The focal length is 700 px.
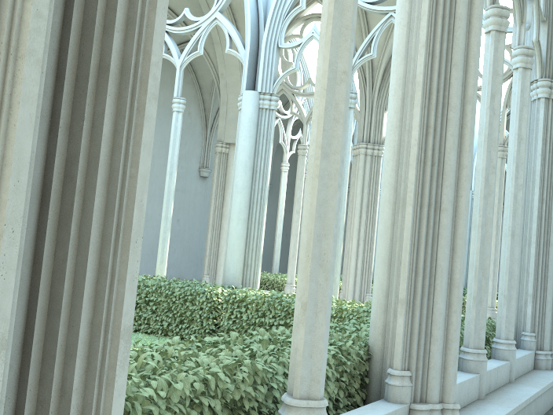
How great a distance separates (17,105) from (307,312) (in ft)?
7.29

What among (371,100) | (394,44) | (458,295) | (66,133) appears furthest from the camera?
(371,100)

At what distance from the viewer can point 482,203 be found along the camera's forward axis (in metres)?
6.45

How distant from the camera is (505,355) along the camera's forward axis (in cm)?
743

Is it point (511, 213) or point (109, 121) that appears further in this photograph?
point (511, 213)

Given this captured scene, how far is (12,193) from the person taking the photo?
1606 mm

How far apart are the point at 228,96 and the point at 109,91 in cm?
1547

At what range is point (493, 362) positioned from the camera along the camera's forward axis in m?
7.19

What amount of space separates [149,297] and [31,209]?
928 cm

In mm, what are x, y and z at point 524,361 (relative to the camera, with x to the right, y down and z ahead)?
(2907, 1802, 8088)

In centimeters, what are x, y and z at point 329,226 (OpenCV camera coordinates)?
(28, 10, 360)

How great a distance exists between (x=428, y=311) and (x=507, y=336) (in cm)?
309

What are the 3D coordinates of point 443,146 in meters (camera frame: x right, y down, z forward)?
(1.19, -0.43, 4.91)

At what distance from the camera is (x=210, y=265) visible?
1702cm

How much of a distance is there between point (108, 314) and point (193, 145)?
70.0 ft

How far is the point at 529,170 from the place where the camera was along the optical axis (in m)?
8.98

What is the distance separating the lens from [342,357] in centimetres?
486

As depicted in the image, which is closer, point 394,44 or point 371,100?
point 394,44

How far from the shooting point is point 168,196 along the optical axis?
12238mm

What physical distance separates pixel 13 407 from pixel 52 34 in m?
1.01

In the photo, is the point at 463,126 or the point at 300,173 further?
the point at 300,173

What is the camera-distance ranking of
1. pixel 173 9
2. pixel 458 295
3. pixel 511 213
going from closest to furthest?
pixel 458 295, pixel 511 213, pixel 173 9

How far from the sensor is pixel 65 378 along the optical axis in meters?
1.91
